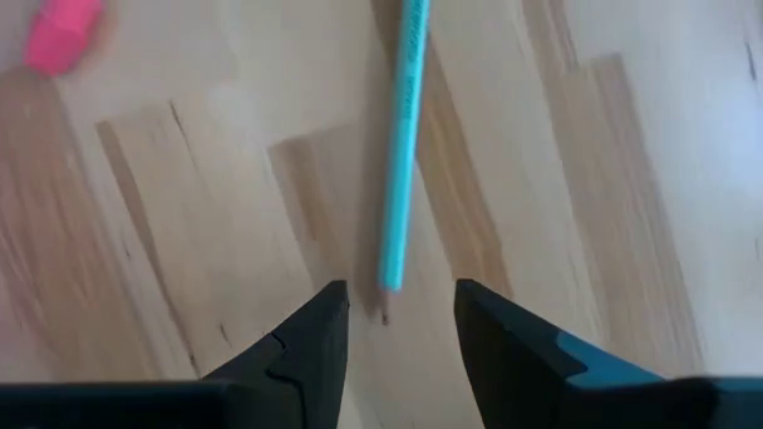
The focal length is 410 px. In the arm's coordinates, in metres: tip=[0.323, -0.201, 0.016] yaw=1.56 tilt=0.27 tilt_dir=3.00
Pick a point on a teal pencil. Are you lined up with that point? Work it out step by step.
Teal pencil: at (398, 158)
Going straight down, the gripper lands at: (397, 278)
Offset right in the picture ≈ 0.000 m
Offset up in the picture ≈ 0.038 m
Picture right, in the arm's axes = (cos(yaw), sin(yaw)) = (cos(1.56), sin(1.56)) = (0.011, 1.000)
Picture up, in the arm's axes = (-sin(yaw), cos(yaw)) = (-1.000, 0.011)
Move = offset right * picture right + offset up * picture up = 0.000 * (0.011, 1.000) + 0.038 * (-1.000, 0.011) = (-0.038, 0.000) m
Goal = tip + move = (0.323, -0.201) + (-0.038, 0.000) = (0.285, -0.201) m
Length of the move = sqrt((-0.038)^2 + 0.000^2) = 0.038 m
Lined up (within 0.02 m)? 0.038 >= 0.02, so no
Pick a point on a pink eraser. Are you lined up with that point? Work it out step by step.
Pink eraser: at (63, 35)
Going straight down, the gripper lands at: (397, 278)
Offset right in the picture ≈ -0.097 m
Offset up in the picture ≈ 0.071 m
Picture right, in the arm's axes = (cos(yaw), sin(yaw)) = (cos(1.56), sin(1.56)) = (0.011, 1.000)
Picture up, in the arm's axes = (-sin(yaw), cos(yaw)) = (-1.000, 0.011)
Move = offset right * picture right + offset up * picture up = -0.097 * (0.011, 1.000) + 0.071 * (-1.000, 0.011) = (-0.072, -0.096) m
Goal = tip + move = (0.323, -0.201) + (-0.072, -0.096) = (0.251, -0.297) m
Length of the move = sqrt((-0.072)^2 + (-0.096)^2) = 0.120 m
Lined up (within 0.02 m)? 0.120 >= 0.02, so no
